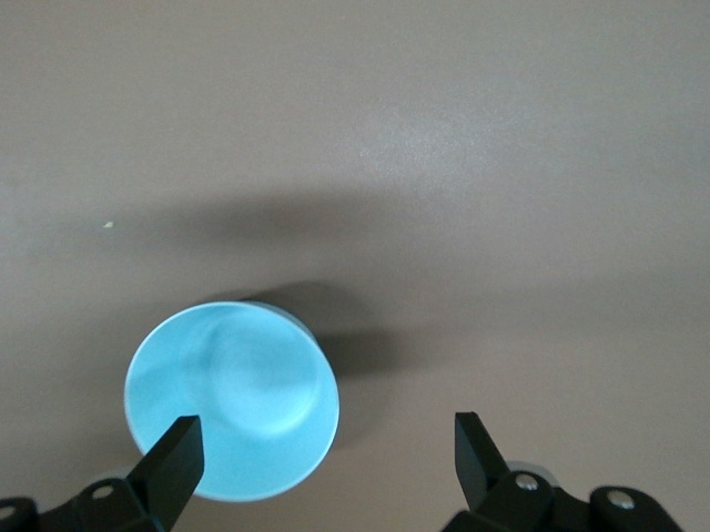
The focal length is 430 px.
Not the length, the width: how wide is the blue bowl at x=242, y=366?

0.121 m

